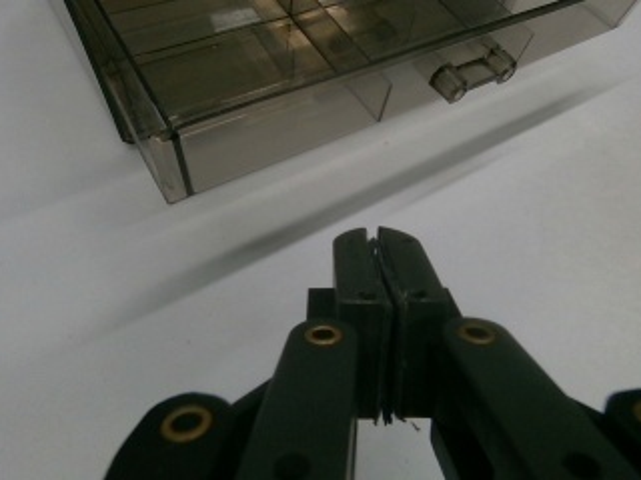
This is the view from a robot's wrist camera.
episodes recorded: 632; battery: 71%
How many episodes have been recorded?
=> 632 episodes
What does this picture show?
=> A black robotic gripper points toward a smoky transparent plastic box with inner dividers on a white surface.
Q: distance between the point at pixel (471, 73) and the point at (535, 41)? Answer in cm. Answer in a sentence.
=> The real-world distance between the point at pixel (471, 73) and the point at (535, 41) is approximately 4.2 centimetres.
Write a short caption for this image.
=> A black gripper in front of a tinted clear plastic compartment box.
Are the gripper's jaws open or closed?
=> The gripper is closed, with its fingertips together.
